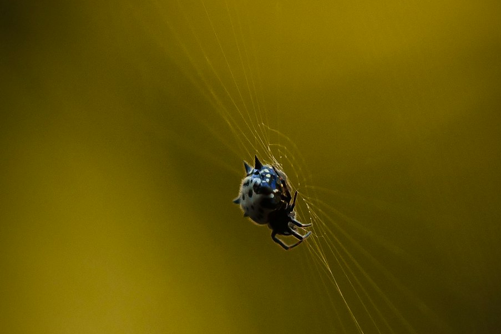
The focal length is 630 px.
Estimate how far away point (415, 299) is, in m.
0.091
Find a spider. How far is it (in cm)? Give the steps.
Location: (269, 202)
Opposite edges: (244, 161), (297, 245)
Apparent size = √((297 - 244)² + (245 - 161)²) = 99 px
Physical size ≈ 1.1 cm
Depth = focal length · physical size / apparent size = 630 · 1.1 / 99 = 7.0 cm
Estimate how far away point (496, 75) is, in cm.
8.6
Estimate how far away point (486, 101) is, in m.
0.088
